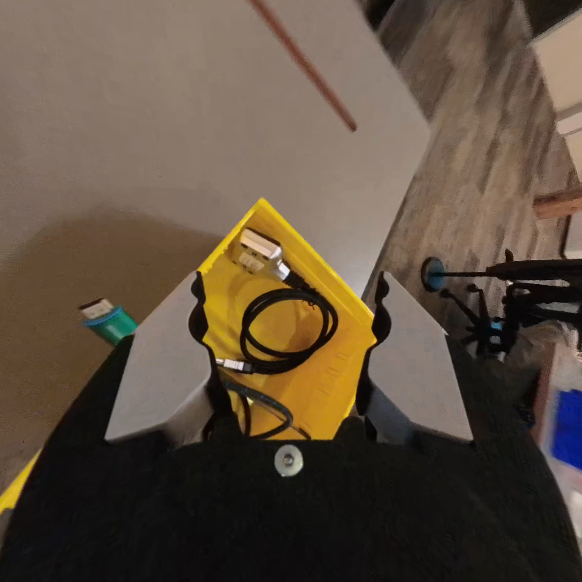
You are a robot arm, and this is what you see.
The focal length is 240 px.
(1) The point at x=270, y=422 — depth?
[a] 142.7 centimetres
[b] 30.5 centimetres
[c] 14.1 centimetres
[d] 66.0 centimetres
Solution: b
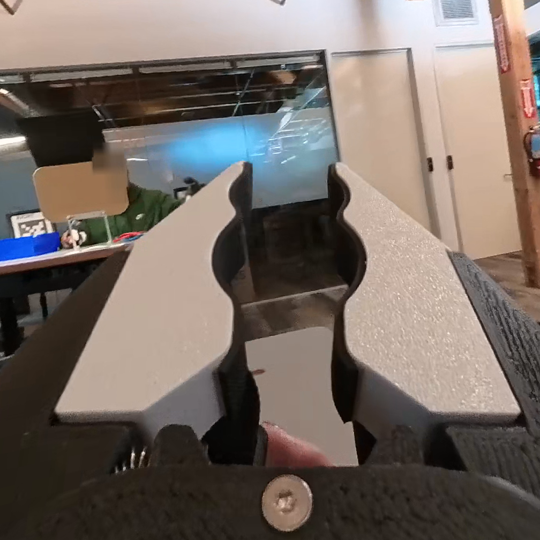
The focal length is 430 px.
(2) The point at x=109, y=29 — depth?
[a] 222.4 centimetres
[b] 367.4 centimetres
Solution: b
